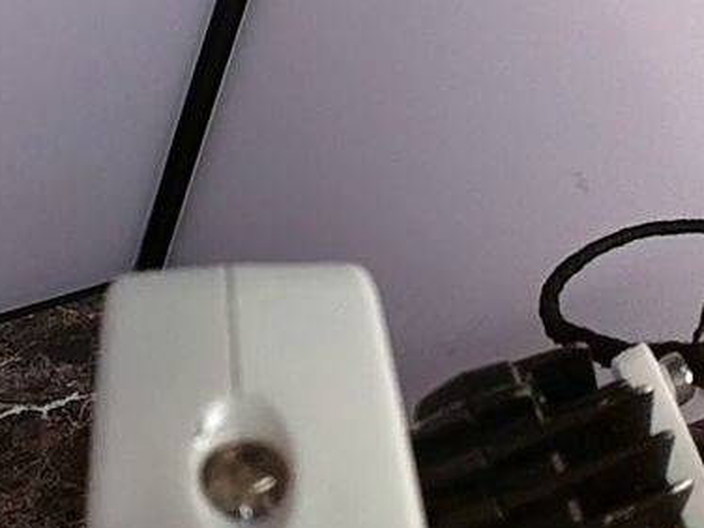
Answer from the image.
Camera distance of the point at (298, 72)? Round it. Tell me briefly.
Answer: Seen from the camera, the point at (298, 72) lies at a depth of 32 in.
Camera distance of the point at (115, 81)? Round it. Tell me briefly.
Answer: Seen from the camera, the point at (115, 81) lies at a depth of 28 in.
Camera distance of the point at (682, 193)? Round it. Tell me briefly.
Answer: Seen from the camera, the point at (682, 193) lies at a depth of 25 in.
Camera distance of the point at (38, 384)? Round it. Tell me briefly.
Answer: Seen from the camera, the point at (38, 384) lies at a depth of 25 in.
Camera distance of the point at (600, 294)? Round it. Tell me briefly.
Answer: Seen from the camera, the point at (600, 294) lies at a depth of 28 in.
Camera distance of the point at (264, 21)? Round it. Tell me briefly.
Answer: Seen from the camera, the point at (264, 21) lies at a depth of 32 in.
